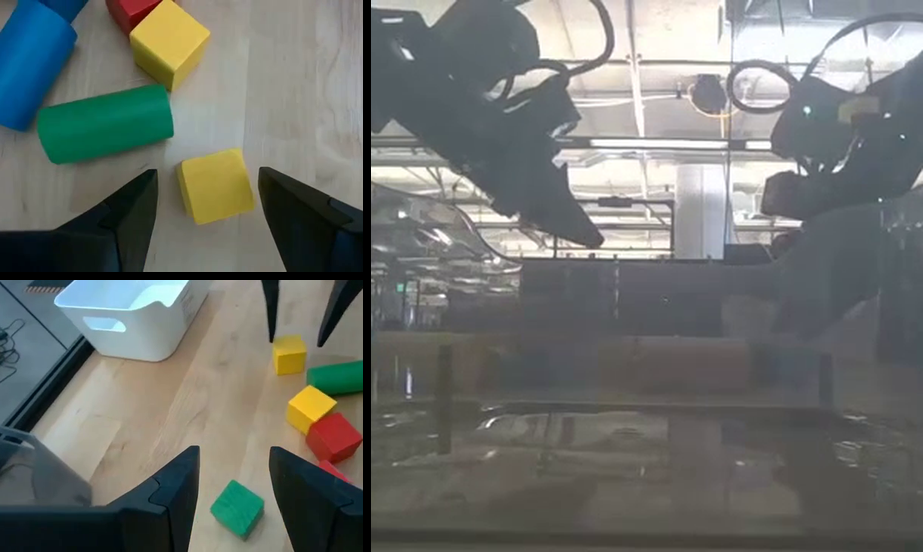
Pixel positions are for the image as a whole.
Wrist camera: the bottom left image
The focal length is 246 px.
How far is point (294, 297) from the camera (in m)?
0.352
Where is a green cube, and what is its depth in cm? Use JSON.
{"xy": [237, 506], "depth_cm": 17.5}
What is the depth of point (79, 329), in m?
0.309
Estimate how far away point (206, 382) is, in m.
0.288
